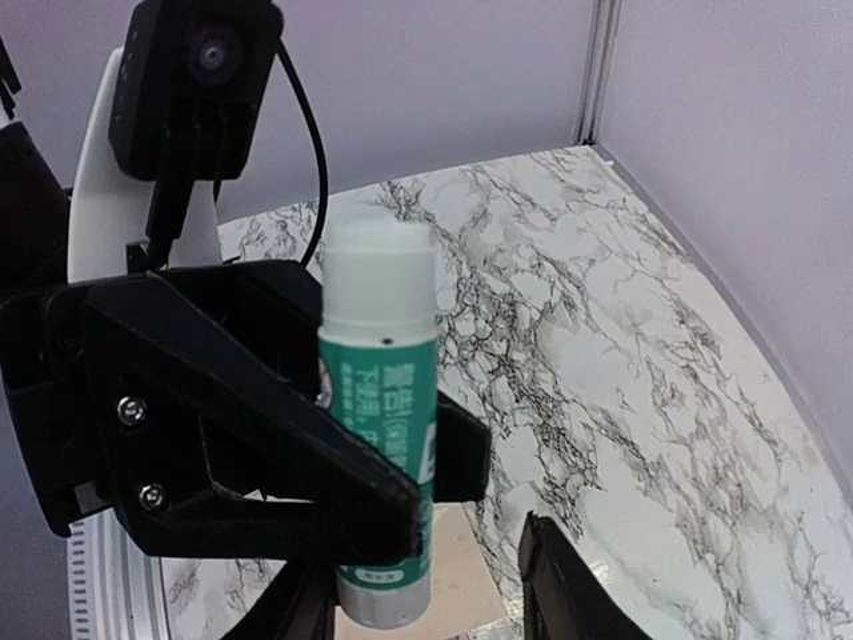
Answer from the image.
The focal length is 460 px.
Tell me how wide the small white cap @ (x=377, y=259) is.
16 millimetres
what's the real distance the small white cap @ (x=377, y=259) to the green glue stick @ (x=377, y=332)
10 millimetres
